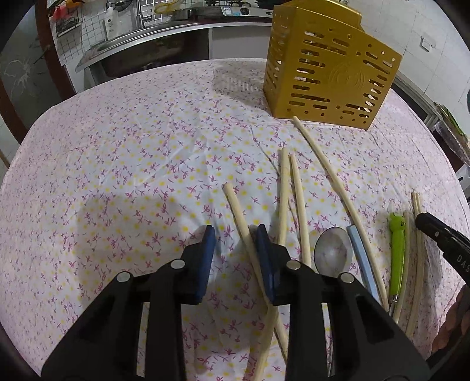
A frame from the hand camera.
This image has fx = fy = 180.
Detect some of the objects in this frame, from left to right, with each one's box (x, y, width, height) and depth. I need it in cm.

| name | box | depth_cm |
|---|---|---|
| wooden chopstick | [224, 183, 64, 171] | 12.6 |
| wooden chopstick | [290, 153, 22, 115] | 11.2 |
| metal spoon | [314, 227, 39, 51] | 11.0 |
| blue-gray utensil handle | [347, 225, 34, 79] | 10.2 |

